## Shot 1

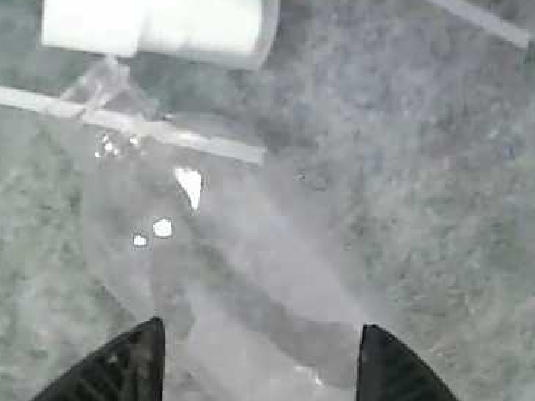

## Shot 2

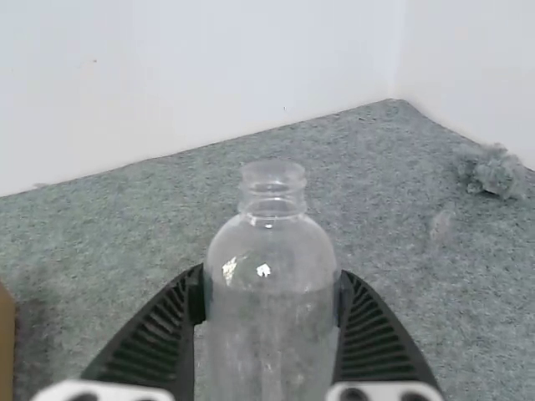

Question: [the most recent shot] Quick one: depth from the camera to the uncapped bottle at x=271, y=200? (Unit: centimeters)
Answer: 12.1

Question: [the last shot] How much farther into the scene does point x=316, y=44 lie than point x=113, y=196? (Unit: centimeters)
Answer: 6.5

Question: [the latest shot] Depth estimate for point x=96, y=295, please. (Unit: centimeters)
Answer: 30.1

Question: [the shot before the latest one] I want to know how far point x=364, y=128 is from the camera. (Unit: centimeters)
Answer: 15.0

